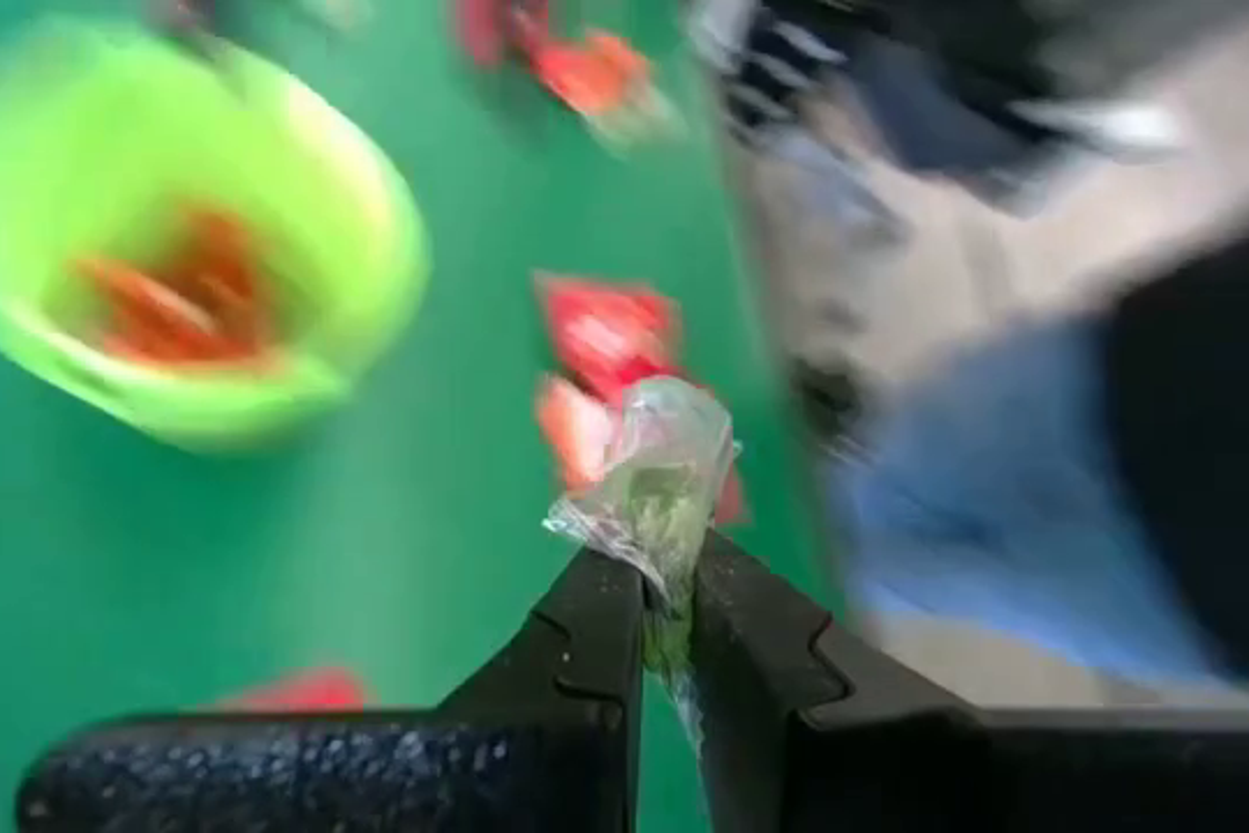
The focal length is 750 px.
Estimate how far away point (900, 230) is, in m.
2.110
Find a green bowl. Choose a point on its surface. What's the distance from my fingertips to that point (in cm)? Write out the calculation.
Where the fingertips would meet: at (661, 555), depth ≈ 11.0 cm
Green bowl: at (84, 130), depth ≈ 29.9 cm
Forward = object depth − fingertip depth = 29.9 − 11.0 = 18.9 cm
Right of the fingertips ≈ -21.5 cm
Down from the fingertips ≈ -13.7 cm
Total distance = √(forward² + right² + down²) = √(18.9² + (-21.5)² + (-13.7)²) = 31.7 cm
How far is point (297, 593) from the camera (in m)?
0.347
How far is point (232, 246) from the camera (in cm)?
36.8
